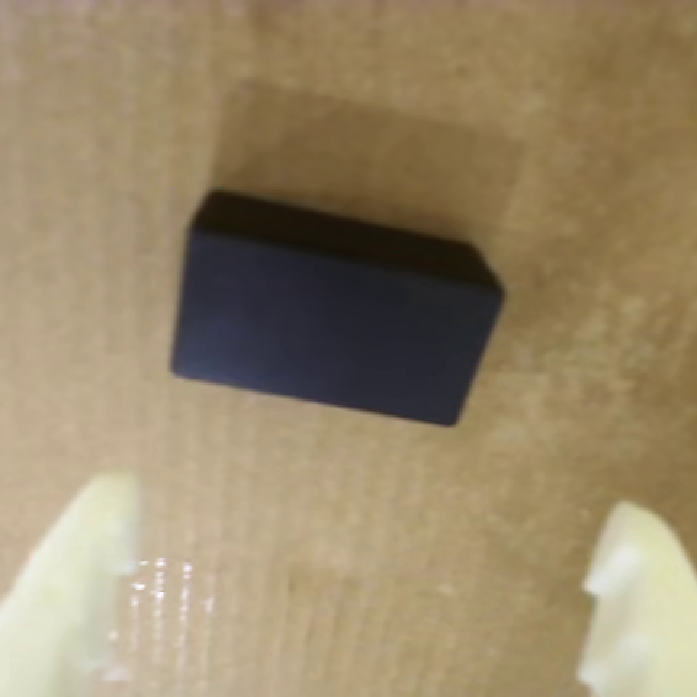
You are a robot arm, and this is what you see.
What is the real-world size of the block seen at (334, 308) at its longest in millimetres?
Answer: 34 millimetres.
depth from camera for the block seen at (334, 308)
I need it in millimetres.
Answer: 133 millimetres.
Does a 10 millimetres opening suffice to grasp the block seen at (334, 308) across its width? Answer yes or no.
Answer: No.
